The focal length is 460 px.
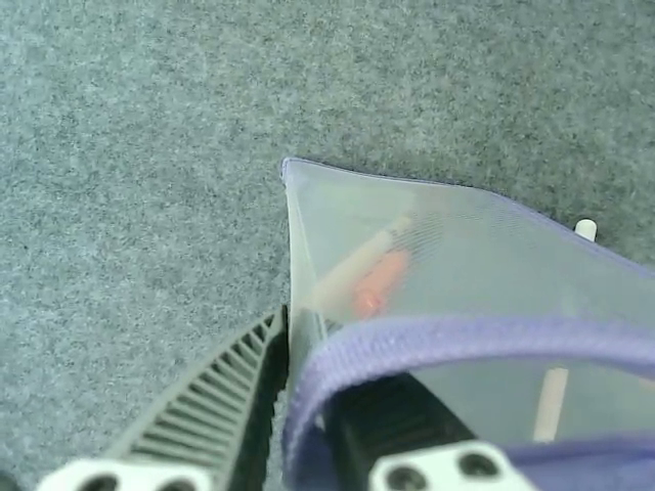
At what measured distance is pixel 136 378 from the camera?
0.28 m

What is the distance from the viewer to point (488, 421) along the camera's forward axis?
0.26 metres

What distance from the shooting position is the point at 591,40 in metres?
0.30

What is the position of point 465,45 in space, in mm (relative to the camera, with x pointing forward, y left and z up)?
(294, -88, 128)

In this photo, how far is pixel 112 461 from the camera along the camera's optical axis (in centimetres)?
7.5

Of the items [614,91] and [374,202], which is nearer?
[374,202]

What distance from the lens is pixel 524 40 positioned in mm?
296

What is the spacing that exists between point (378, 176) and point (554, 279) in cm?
11.8

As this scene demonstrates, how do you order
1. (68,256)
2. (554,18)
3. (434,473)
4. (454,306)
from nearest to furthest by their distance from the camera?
1. (434,473)
2. (454,306)
3. (68,256)
4. (554,18)

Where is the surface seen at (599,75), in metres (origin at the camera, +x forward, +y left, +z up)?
(0.297, -0.175, 0.110)

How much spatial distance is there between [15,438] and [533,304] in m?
0.31

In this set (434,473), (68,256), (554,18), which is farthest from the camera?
(554,18)

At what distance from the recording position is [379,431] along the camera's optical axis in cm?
8.6

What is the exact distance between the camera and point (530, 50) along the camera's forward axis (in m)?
0.30

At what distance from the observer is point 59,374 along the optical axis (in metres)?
0.27

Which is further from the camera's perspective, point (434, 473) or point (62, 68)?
point (62, 68)

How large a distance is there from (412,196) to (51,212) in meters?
0.21

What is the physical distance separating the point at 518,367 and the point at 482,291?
0.05 metres

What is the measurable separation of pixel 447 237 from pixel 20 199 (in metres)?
0.25

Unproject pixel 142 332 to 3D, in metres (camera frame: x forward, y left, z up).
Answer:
(0.276, 0.109, -0.051)

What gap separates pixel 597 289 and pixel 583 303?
0.01 meters

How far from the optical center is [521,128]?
0.961 feet

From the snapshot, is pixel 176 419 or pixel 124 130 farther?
pixel 124 130
